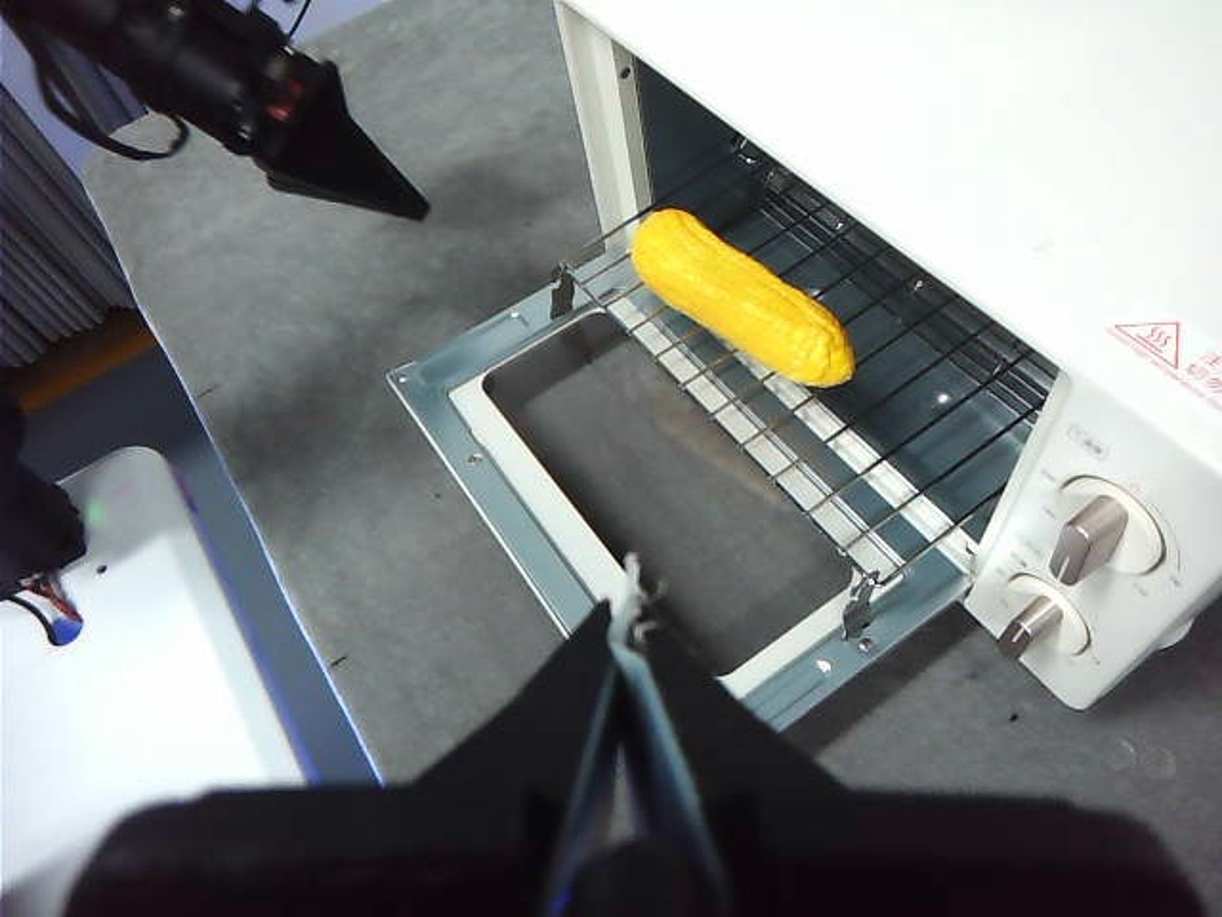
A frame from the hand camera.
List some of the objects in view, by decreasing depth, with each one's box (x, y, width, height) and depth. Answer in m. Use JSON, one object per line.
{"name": "yellow corn cob", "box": [632, 208, 223, 178], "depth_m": 0.416}
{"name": "white toaster oven", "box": [390, 0, 832, 726], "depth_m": 0.282}

